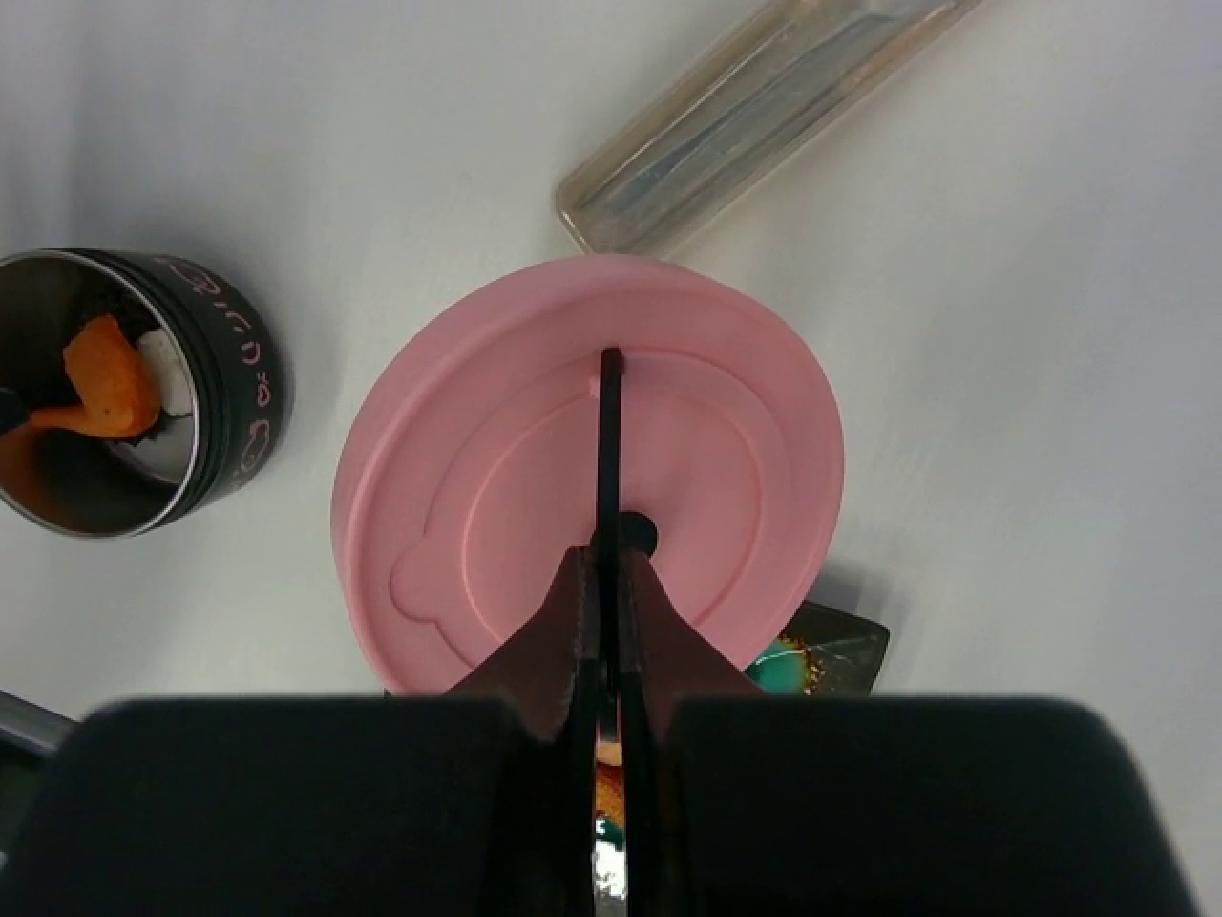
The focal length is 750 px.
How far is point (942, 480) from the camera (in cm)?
30.9
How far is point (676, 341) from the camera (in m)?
0.154
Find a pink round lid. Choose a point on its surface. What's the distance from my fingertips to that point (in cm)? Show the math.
Where the fingertips would meet: at (609, 564), depth ~ 14.9 cm
Pink round lid: at (464, 482), depth ~ 15.8 cm
Ahead = object depth - fingertip depth = 15.8 - 14.9 = 0.9 cm
Right of the fingertips ~ -3.1 cm
Down from the fingertips ~ -1.6 cm
Straight-line distance = sqrt(ahead**2 + right**2 + down**2) = sqrt(0.9**2 + (-3.1)**2 + (-1.6)**2) = 3.6 cm
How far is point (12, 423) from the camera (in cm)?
25.9
